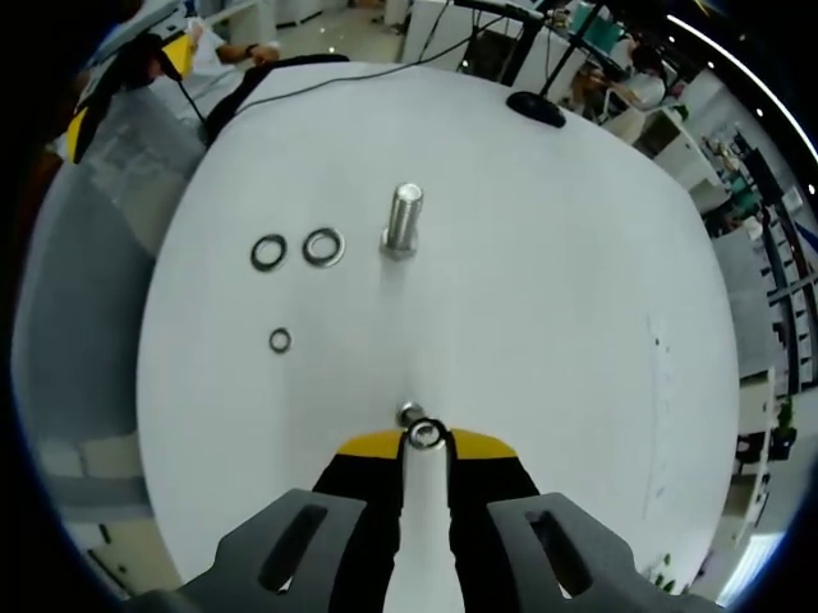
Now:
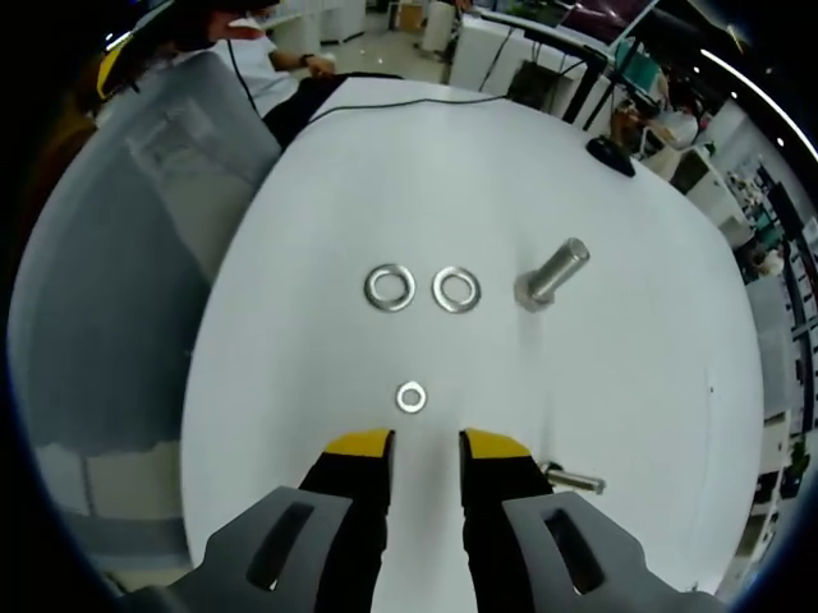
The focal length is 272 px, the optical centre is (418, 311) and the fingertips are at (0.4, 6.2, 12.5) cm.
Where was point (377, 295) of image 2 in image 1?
[260, 260]
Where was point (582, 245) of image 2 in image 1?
[415, 189]
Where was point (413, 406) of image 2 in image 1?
[283, 349]
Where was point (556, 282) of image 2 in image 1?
[406, 230]
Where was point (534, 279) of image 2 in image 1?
[391, 228]
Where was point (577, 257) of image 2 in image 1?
[408, 201]
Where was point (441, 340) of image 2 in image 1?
[308, 291]
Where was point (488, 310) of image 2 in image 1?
[351, 262]
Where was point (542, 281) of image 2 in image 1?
[397, 230]
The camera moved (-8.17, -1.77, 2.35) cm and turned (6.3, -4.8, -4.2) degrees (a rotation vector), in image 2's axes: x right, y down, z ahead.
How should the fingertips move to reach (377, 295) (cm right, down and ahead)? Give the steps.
In image 1: (260, 260)
Lens distortion: too large to triangulate
Depth: about 18.3 cm
Right of the camera = (x - centre x) * depth / focal length = (377 - 418) * 18.3 / 272 = -2.8 cm
Down from the camera = (y - centre y) * depth / focal length = (295 - 311) * 18.3 / 272 = -1.1 cm
From the fingertips = (right, down, depth) - fingertips = (-2.8, -1.1, 18.3) - (0.4, 6.2, 12.5) = (-3.2, -7.3, 5.8) cm
Between the fingers? no
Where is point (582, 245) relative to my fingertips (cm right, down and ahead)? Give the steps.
In image 1: (415, 189)
Lens distortion: too large to triangulate
Depth: about 14.0 cm
Right of the camera: about 10.0 cm
Down from the camera: about -4.0 cm
From the fingertips = (right, down, depth) - fingertips = (10.0, -4.0, 14.0) - (0.4, 6.2, 12.5) = (9.6, -10.2, 1.5) cm
Between the fingers? no
